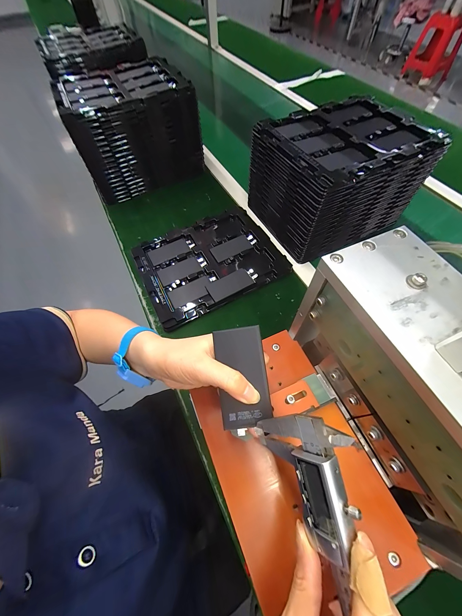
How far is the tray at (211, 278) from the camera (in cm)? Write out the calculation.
Opposite edges: (147, 291), (266, 234)
True size ≈ 27.4 cm
Size in the image = √((266 − 147)² + (291 − 234)²) = 132 px
Focal length ≈ 240 px
Distance from the camera = focal length × true size / size in the image = 240 × 27.4 / 132 = 49.8 cm
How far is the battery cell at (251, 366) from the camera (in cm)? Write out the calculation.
Opposite edges: (234, 328), (249, 428)
True size ≈ 9.0 cm
Size in the image = √((249 − 234)² + (428 − 328)²) = 101 px
Distance from the camera = focal length × true size / size in the image = 240 × 9.0 / 101 = 21.4 cm
